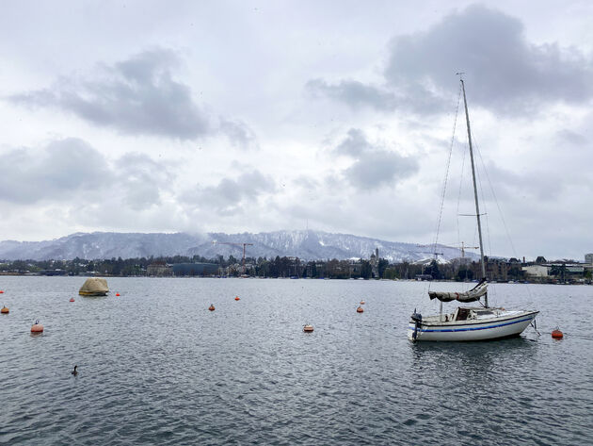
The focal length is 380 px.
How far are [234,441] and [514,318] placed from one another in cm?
5013

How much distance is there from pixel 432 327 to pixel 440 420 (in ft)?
98.8

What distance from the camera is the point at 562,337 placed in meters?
62.8

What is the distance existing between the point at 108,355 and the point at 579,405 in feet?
157

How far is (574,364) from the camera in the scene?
1778 inches

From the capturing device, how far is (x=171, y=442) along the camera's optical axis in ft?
75.7

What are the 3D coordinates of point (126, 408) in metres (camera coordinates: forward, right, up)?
(28.55, -12.78, -13.95)

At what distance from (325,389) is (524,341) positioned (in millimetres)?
40942

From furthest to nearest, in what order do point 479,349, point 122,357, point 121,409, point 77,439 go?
point 479,349, point 122,357, point 121,409, point 77,439

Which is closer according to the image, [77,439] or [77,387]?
[77,439]

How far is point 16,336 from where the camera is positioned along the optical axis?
56969 mm

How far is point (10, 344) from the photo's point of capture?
1994 inches

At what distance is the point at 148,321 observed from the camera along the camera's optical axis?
7725 cm

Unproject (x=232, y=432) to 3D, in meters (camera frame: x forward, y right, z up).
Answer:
(24.75, -4.14, -13.63)

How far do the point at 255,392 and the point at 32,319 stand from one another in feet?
216

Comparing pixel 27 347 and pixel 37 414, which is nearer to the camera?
pixel 37 414

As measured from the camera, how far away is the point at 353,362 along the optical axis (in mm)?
44406

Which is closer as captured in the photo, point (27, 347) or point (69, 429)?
point (69, 429)

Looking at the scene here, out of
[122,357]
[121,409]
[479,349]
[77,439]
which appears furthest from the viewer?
[479,349]

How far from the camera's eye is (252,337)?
60.8 m

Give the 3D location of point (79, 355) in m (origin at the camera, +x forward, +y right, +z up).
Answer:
(45.38, -25.94, -15.76)

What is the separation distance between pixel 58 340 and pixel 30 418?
31.6 metres

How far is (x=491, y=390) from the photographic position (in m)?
34.8
